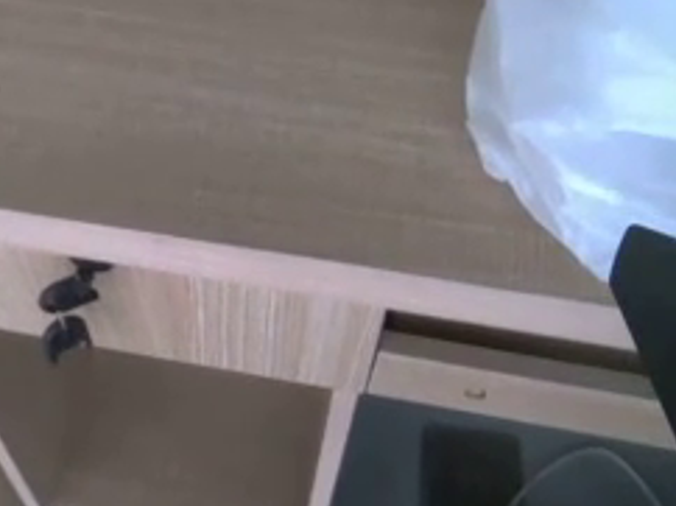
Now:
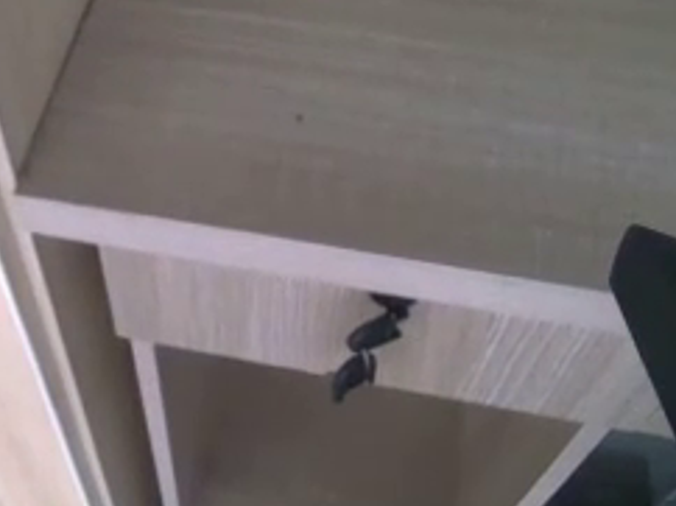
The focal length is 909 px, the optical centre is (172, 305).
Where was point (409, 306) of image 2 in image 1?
[103, 269]
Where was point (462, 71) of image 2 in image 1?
[160, 43]
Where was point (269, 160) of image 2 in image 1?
out of view
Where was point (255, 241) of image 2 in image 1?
out of view
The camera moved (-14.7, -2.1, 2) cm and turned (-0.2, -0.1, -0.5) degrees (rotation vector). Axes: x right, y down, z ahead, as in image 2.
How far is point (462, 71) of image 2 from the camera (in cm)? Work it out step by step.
Same point in image 1: (160, 43)
Lens distortion: small
With the camera's turn undone = (160, 43) rotated by (0.2, 0.1, 0.5) degrees = (164, 39)
Parallax in x = 164 - 462 = -298 px
Pixels from centre = 164 - 172 = -8 px
Depth = (focal length × move right - pixels from centre × move ahead) / parallax = (909 × (-14.7) - (-8) × 2) / (-298) = (-13362.3 - (-16)) / (-298) = -13346.3 / (-298) = 44.8 cm
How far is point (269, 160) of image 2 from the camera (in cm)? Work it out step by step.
Same point in image 1: out of view, so can't triangulate
Estimated depth ≈ 42.2 cm
